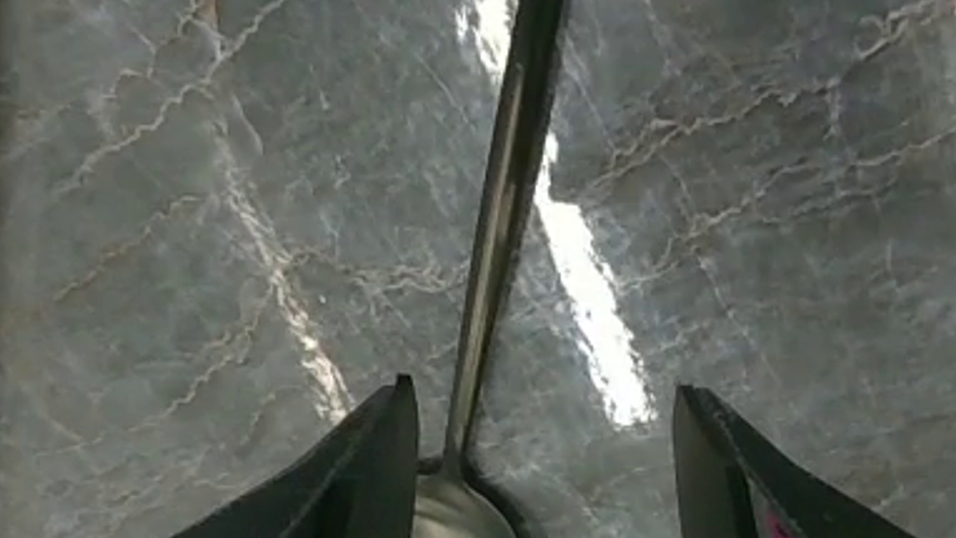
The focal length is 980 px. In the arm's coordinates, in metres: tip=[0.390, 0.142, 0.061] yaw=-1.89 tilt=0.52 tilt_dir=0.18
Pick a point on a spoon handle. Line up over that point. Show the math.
Spoon handle: pixel (536, 28)
Spot straight below the gripper: (607, 283)
Offset right in the image ≈ -0.012 m
Offset up in the image ≈ 0.049 m
Image right, in the arm's axes = (cos(yaw), sin(yaw)) = (cos(-1.89), sin(-1.89)) = (-0.314, -0.949)
Image up, in the arm's axes = (-sin(yaw), cos(yaw)) = (0.949, -0.314)
Move = offset right × image right + offset up × image up = -0.012 × (-0.314, -0.949) + 0.049 × (0.949, -0.314) = (0.050, -0.004) m
New position = tip + move = (0.390, 0.142) + (0.050, -0.004) = (0.440, 0.138) m
Length of the move = √(0.050² + (-0.004)²) = 0.050 m
Lined up already (within 0.02 m)? 0.050 ≥ 0.02, so no
